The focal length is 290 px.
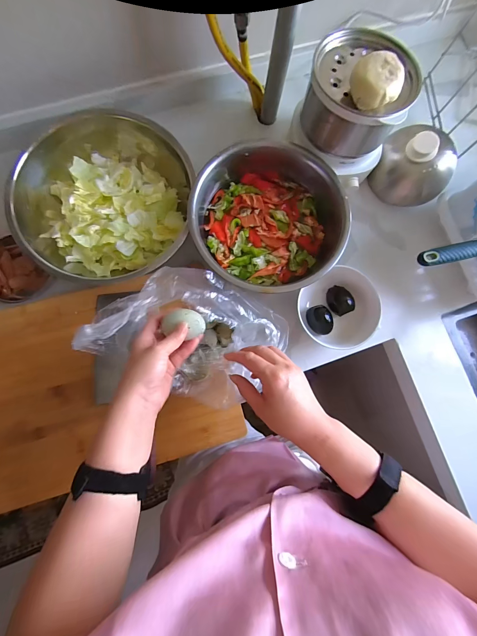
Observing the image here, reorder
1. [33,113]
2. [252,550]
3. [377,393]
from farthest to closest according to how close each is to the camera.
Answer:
[377,393] → [33,113] → [252,550]

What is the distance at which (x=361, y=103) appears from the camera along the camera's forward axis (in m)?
0.397

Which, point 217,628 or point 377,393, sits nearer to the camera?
point 217,628

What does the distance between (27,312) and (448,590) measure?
0.616 metres

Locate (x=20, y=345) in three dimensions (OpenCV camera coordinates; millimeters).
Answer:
(-362, 46, 475)

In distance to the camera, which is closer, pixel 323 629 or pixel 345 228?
pixel 323 629

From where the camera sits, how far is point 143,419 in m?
0.328

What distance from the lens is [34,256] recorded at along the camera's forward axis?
1.498 ft

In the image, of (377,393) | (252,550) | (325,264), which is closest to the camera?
(252,550)

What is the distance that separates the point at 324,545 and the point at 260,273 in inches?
15.10

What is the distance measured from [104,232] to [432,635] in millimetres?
581

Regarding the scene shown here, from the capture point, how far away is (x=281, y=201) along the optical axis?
530mm

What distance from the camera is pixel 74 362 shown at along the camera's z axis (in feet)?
1.627

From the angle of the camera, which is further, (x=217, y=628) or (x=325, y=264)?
(x=325, y=264)

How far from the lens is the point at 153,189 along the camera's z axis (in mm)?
511

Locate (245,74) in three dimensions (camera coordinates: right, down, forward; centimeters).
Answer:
(1.2, -43.2, 50.8)

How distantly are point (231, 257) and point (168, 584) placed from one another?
430 millimetres

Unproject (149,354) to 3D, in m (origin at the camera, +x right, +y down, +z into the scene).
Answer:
(-0.108, 0.045, 0.348)

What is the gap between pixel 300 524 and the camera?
0.889 ft

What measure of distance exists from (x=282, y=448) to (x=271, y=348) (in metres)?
0.174

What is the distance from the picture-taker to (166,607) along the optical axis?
7.30 inches

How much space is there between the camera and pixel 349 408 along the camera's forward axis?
136.7cm

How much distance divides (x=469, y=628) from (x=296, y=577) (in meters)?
0.106
